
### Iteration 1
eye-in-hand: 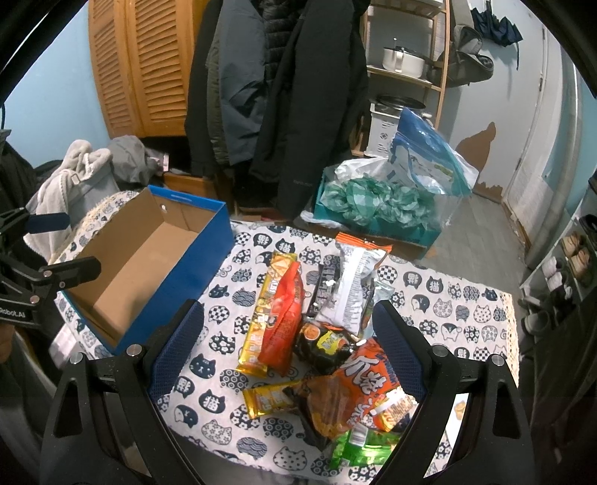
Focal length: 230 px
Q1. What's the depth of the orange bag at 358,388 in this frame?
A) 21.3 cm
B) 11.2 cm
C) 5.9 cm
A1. A) 21.3 cm

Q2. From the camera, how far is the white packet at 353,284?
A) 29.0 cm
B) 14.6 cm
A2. A) 29.0 cm

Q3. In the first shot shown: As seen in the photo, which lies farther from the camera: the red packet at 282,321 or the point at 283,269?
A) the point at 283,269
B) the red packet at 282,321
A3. A) the point at 283,269


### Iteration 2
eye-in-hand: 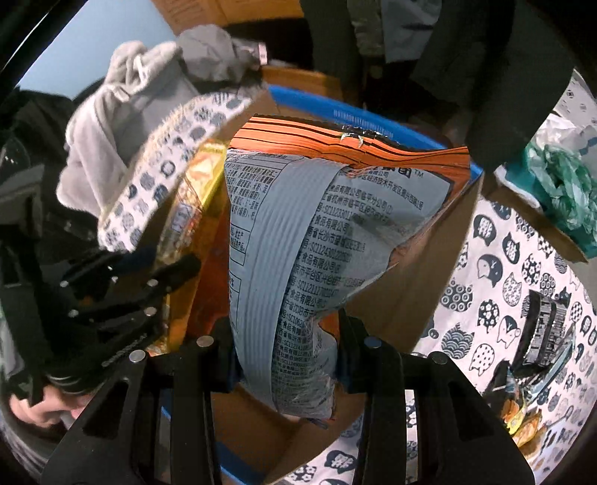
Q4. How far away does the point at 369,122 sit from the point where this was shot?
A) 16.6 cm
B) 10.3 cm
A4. A) 16.6 cm

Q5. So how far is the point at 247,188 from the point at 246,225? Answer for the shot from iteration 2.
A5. 1.3 cm.


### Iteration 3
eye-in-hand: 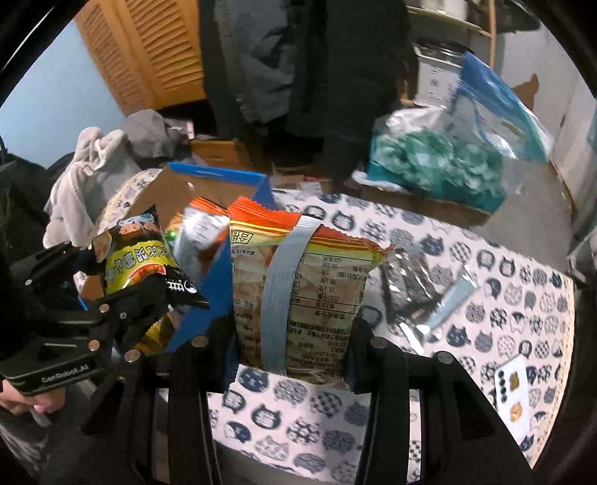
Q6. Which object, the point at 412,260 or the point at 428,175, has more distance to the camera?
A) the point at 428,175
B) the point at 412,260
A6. A) the point at 428,175

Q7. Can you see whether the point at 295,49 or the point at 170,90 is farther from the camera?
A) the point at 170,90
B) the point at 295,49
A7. A) the point at 170,90

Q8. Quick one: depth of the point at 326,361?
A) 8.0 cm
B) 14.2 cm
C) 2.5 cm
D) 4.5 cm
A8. A) 8.0 cm

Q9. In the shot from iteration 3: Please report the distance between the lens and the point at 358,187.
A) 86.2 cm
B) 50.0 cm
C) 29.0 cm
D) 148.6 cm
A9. B) 50.0 cm

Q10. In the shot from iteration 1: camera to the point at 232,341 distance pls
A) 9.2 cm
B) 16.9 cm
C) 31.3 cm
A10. C) 31.3 cm

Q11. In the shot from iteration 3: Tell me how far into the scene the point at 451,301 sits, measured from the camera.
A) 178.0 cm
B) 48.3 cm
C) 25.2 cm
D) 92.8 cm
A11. C) 25.2 cm

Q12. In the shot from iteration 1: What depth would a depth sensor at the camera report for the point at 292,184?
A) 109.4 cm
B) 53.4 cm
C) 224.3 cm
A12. B) 53.4 cm

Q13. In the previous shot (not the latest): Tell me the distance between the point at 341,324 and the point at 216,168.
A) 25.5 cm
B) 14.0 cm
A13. B) 14.0 cm

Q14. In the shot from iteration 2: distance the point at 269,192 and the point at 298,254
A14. 2.1 cm.

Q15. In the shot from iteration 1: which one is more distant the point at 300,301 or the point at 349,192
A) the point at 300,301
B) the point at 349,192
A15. B) the point at 349,192

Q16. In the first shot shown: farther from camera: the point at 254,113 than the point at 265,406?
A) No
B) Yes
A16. B) Yes

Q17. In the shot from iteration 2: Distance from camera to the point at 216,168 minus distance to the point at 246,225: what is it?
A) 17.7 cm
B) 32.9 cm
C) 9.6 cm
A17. C) 9.6 cm

